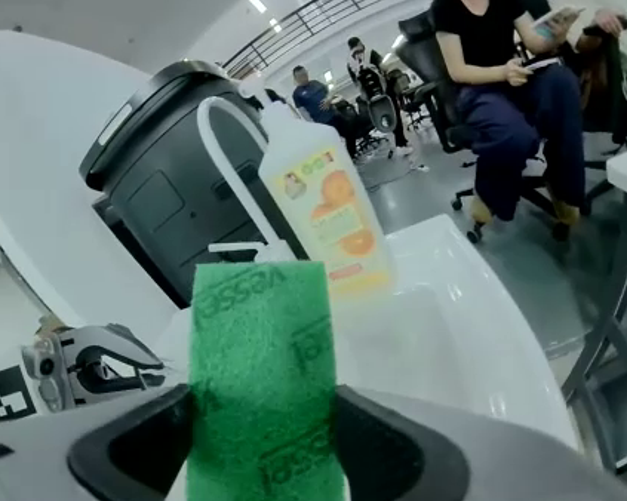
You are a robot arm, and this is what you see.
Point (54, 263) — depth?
I'd say 31.1 cm.
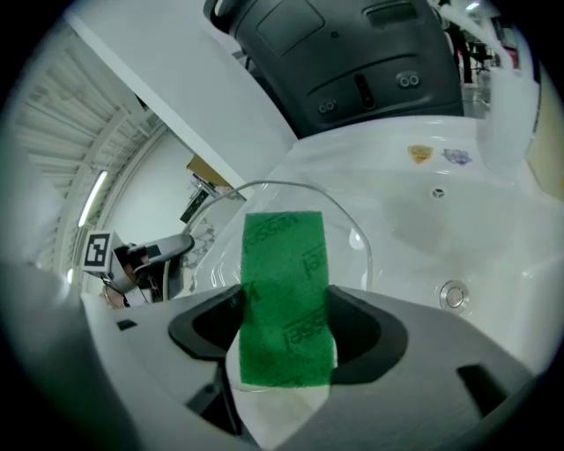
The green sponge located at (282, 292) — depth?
I'd say 9.8 cm.
